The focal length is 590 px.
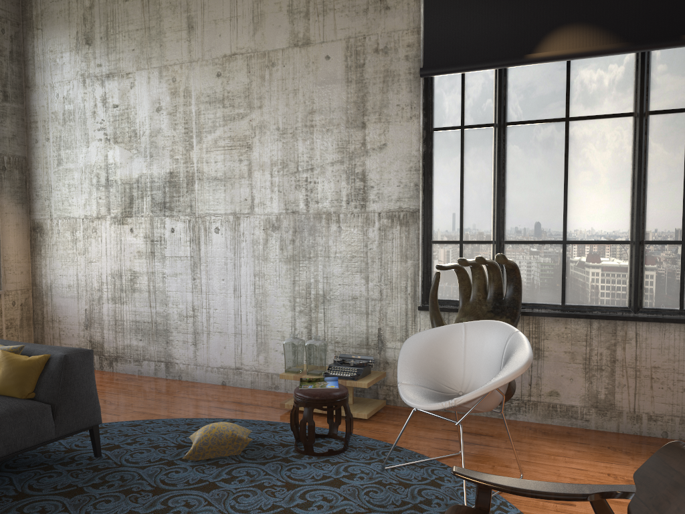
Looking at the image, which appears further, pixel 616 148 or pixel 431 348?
pixel 616 148

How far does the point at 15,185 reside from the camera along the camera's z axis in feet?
24.3

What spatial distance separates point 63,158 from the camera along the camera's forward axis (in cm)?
727

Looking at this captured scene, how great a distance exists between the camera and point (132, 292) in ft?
22.8

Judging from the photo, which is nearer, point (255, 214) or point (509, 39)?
point (509, 39)

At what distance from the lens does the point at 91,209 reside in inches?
281

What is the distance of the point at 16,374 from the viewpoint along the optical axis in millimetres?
3970

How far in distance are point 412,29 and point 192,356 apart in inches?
162

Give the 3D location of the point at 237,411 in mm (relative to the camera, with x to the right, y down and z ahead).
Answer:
(-979, 1261, 5507)

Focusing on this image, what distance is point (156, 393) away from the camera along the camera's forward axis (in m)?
6.18

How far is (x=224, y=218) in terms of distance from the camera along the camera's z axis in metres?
6.37

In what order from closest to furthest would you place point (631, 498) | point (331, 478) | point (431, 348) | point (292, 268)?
point (631, 498) → point (331, 478) → point (431, 348) → point (292, 268)

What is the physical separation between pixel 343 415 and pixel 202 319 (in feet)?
7.15

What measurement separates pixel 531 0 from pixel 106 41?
476 cm

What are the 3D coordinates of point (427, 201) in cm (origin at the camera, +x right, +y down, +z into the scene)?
(79, -69, 552)

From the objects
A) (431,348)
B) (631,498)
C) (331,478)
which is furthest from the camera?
(431,348)

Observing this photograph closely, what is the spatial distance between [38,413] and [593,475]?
147 inches

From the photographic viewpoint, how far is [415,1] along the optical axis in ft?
17.6

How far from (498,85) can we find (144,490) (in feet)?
14.0

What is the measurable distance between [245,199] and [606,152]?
11.4ft

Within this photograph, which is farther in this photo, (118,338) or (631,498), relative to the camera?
(118,338)

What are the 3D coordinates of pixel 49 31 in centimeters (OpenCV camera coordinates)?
(-357, -298, 724)

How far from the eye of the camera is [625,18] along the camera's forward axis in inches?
184
